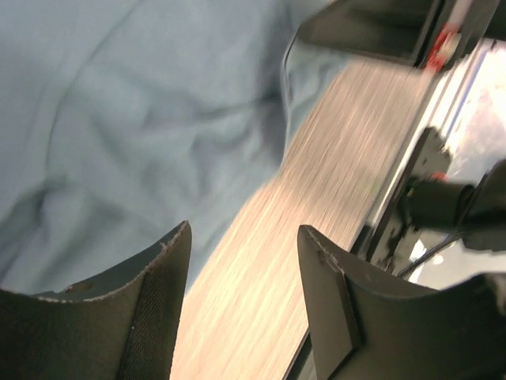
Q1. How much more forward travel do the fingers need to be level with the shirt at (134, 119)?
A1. roughly 76 millimetres

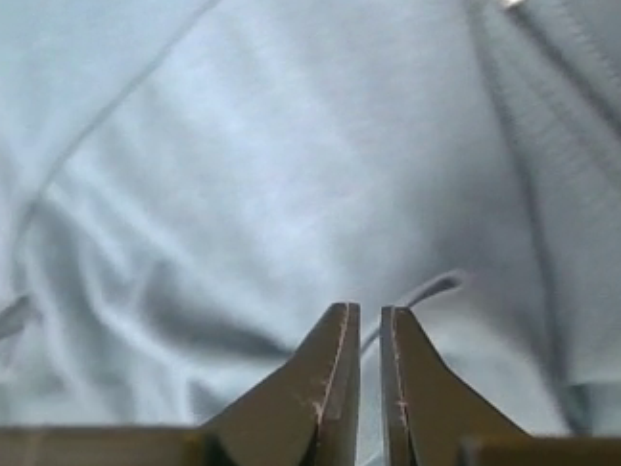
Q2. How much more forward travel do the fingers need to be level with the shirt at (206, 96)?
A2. roughly 75 millimetres

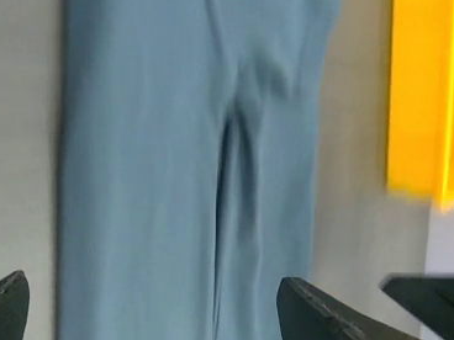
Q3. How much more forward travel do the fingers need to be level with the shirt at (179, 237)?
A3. roughly 104 millimetres

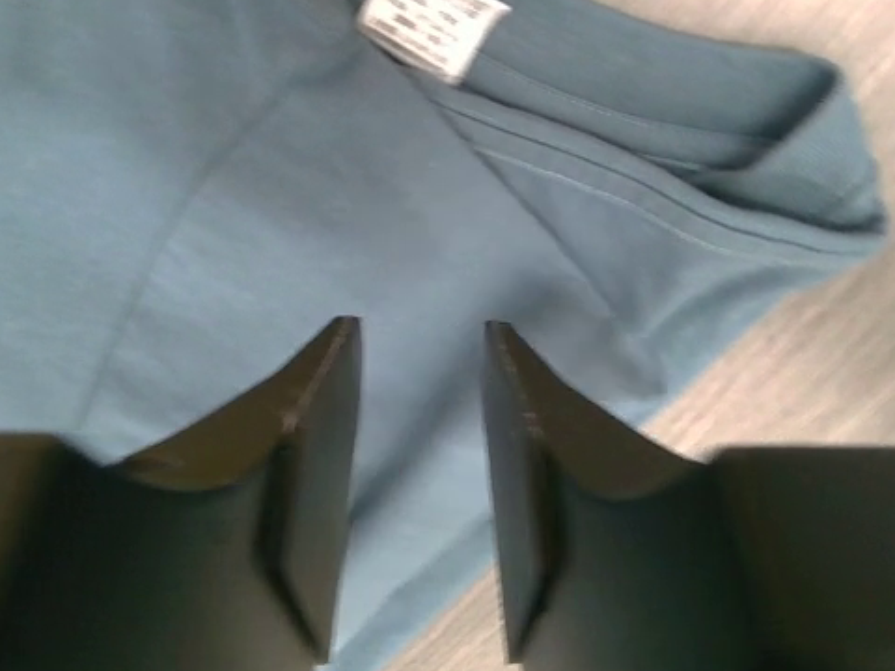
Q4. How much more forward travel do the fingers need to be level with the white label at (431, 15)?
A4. roughly 65 millimetres

